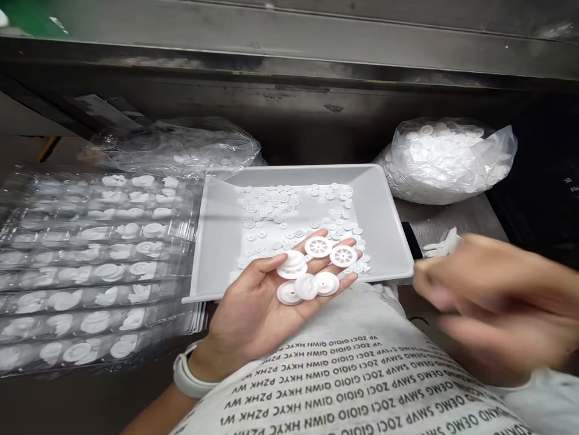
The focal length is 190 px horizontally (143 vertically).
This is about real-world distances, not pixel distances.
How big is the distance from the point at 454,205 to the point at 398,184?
0.266 m

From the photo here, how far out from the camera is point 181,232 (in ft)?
1.541

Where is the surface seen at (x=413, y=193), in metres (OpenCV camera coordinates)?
(0.333, -0.085, 0.463)

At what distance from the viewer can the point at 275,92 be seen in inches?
17.63

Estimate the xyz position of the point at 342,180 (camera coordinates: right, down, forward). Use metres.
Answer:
(0.170, -0.156, 0.596)

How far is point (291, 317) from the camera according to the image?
176 mm

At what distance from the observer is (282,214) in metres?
0.571

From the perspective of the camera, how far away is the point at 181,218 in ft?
1.578

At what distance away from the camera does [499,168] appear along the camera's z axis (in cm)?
32.2

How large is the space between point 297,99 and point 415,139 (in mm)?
302

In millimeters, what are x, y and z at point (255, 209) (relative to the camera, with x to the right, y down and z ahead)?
(-89, -30, 582)

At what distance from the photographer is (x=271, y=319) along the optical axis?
0.176m

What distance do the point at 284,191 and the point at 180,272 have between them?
353 mm

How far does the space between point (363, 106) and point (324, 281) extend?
575mm

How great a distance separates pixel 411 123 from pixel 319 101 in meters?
0.229

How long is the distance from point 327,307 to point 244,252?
1.128 feet

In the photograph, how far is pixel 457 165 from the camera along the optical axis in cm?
32.7

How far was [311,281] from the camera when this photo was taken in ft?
0.580
